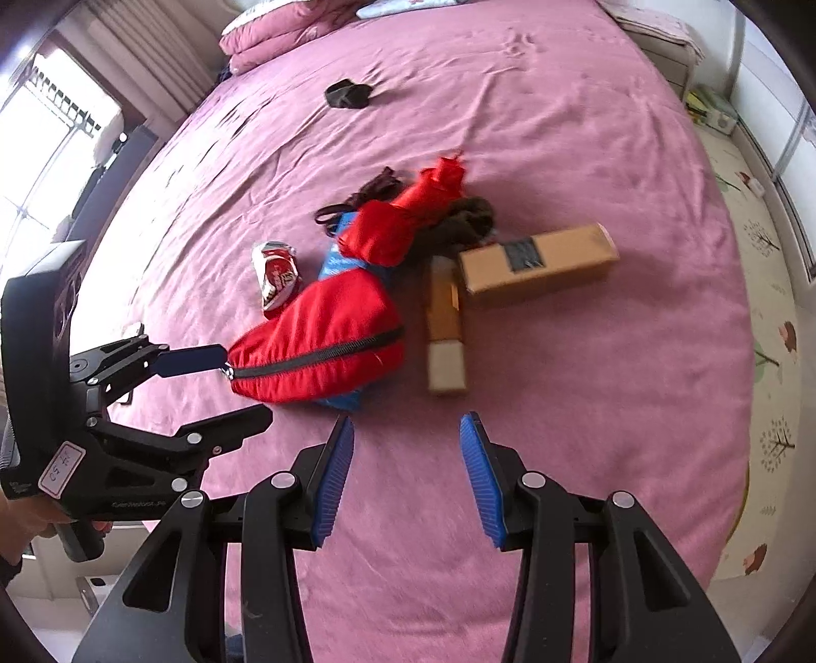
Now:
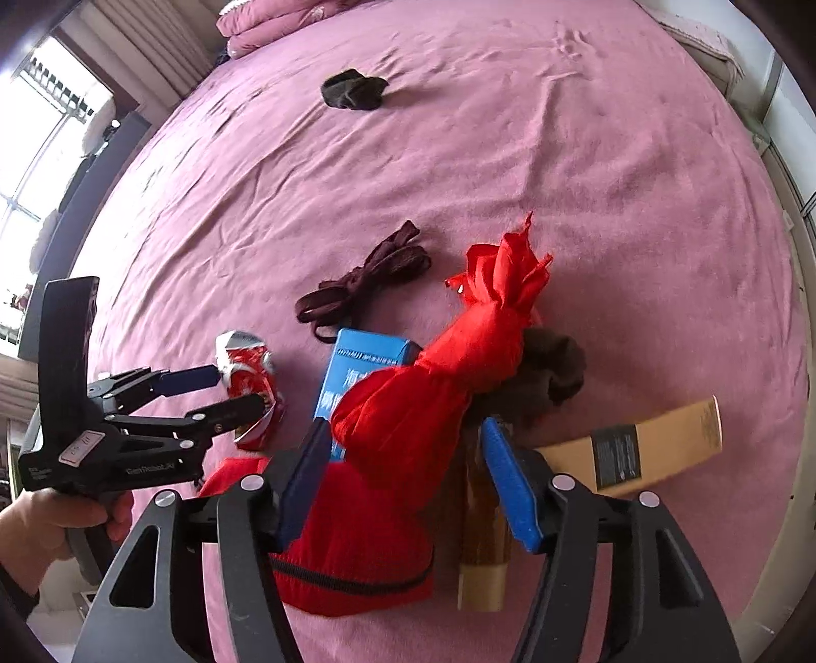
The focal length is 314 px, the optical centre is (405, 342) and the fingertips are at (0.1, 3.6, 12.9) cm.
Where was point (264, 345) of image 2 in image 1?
[290, 246]
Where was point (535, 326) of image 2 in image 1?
[461, 197]
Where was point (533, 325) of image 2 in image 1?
[459, 197]
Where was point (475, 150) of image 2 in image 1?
[432, 125]
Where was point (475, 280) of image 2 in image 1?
[423, 179]
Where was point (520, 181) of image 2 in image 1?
[461, 137]
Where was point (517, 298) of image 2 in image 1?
[446, 180]
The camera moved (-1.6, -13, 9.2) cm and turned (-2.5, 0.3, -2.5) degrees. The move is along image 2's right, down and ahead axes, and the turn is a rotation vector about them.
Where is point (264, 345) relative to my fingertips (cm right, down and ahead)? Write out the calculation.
In image 1: (290, 246)
Lens distortion: too large to triangulate
Depth by eye ≈ 22.7 cm
Right of the camera ≈ -11.0 cm
Down from the camera ≈ 0.2 cm
Offset = (right, down, depth) - fingertips = (-11.0, 0.2, 22.7) - (0.1, 3.6, 12.9) = (-11.1, -3.4, 9.8) cm
Would closing now pinch that exact spot? no
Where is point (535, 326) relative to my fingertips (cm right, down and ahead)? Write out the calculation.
In image 1: (461, 197)
Lens distortion: too large to triangulate
Depth by eye ≈ 16.5 cm
Right of the camera ≈ 7.2 cm
Down from the camera ≈ -0.9 cm
Offset = (right, down, depth) - fingertips = (7.2, -0.9, 16.5) - (0.1, 3.6, 12.9) = (7.1, -4.5, 3.6) cm
Would closing now pinch that exact spot? no
